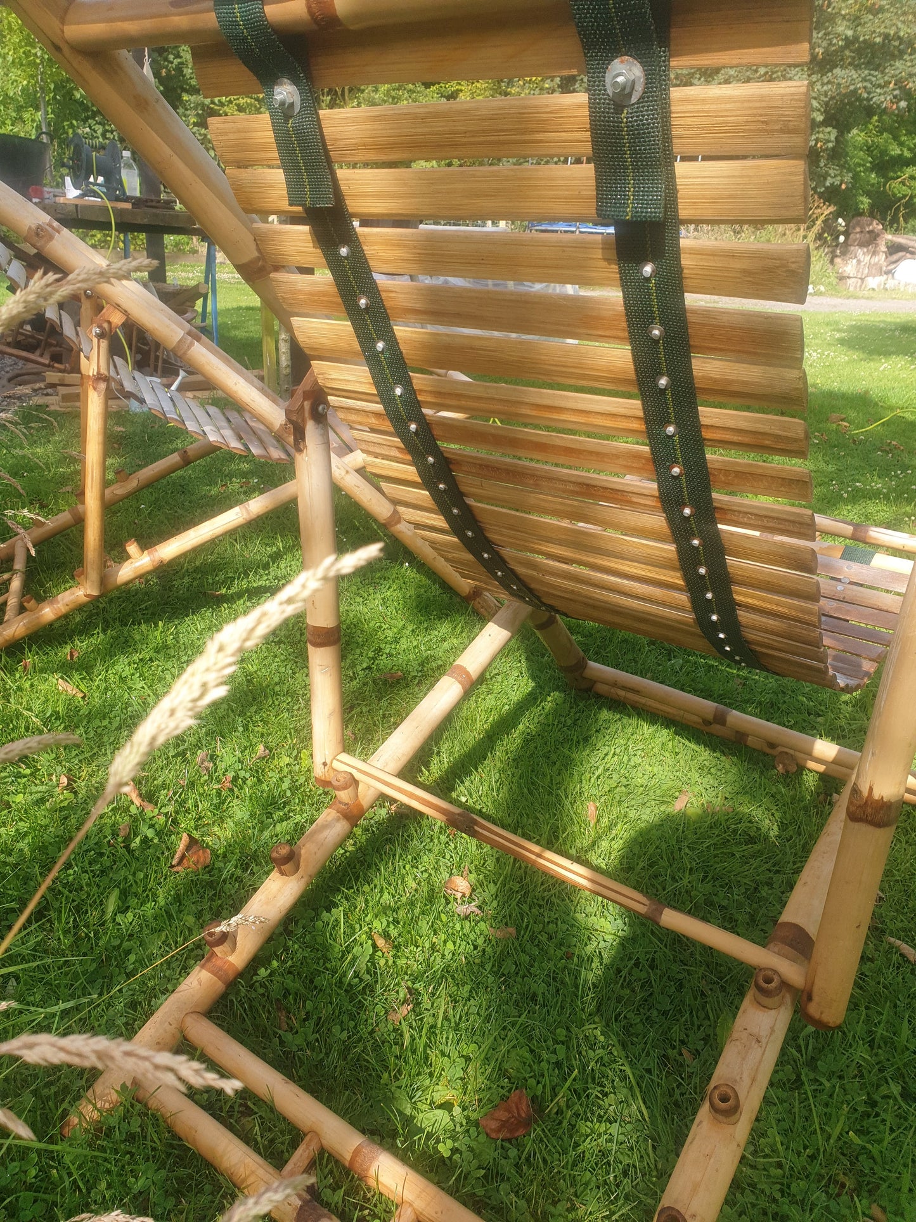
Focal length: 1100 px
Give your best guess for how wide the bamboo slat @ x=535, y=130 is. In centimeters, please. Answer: 4.5 cm
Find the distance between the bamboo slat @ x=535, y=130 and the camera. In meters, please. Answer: 0.828 m
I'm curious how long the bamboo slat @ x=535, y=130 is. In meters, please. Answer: 0.454 m
